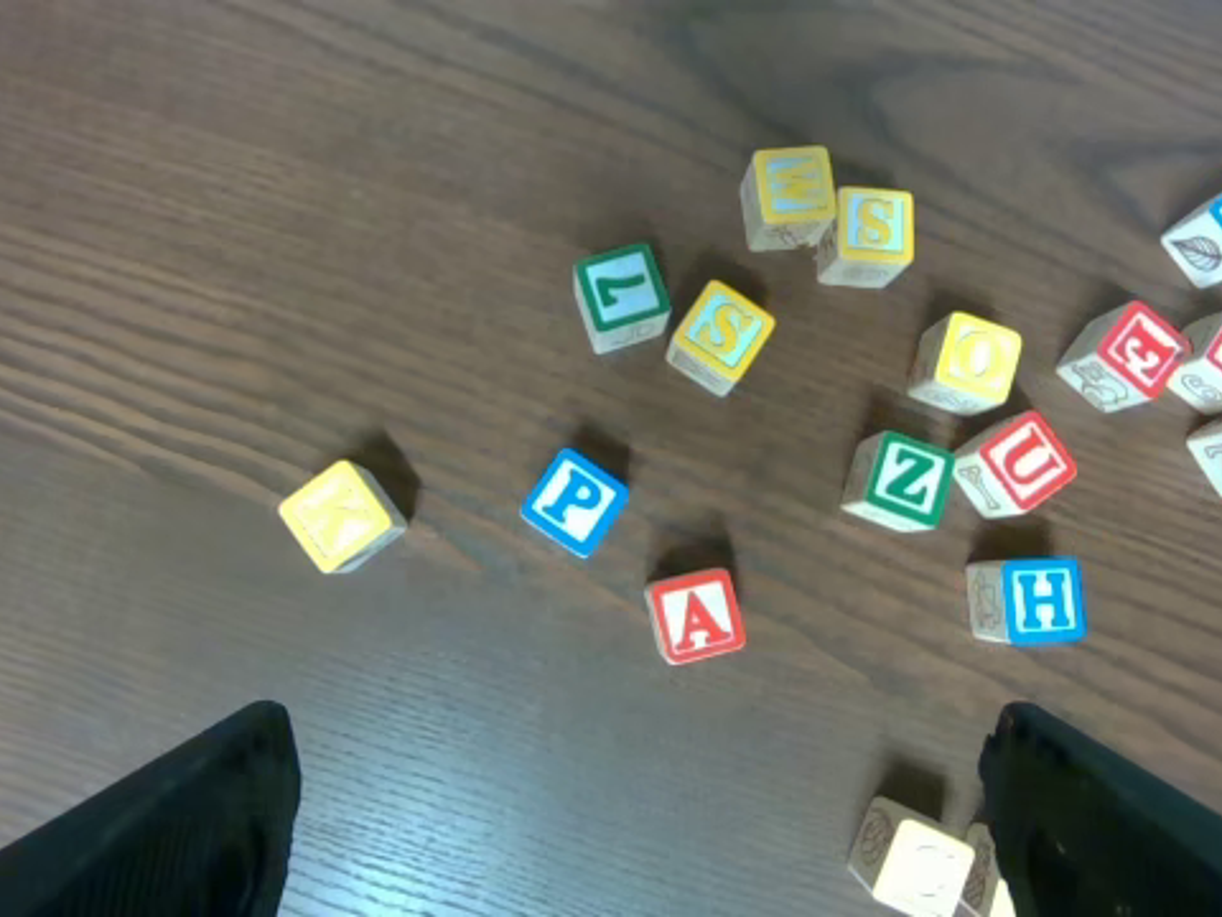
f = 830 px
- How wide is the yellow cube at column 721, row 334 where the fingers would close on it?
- From the image, the width of the yellow cube at column 721, row 334 is estimated at 3.0 centimetres.
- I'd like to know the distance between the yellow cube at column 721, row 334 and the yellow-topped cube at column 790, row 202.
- A string stretched from the yellow cube at column 721, row 334 to the yellow-topped cube at column 790, row 202 would measure 6.1 centimetres.
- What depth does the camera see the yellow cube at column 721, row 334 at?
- The estimated depth of the yellow cube at column 721, row 334 from the camera is 31.4 centimetres.
